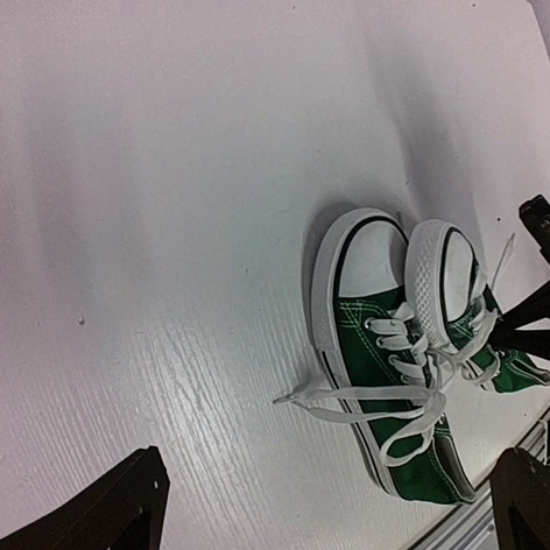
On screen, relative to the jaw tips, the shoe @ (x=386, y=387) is higher.
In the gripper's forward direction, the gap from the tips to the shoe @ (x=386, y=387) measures 14.1 cm.
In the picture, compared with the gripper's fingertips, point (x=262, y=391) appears higher.
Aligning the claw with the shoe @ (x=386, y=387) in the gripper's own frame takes 3.5 cm to the right and 9.7 cm down.
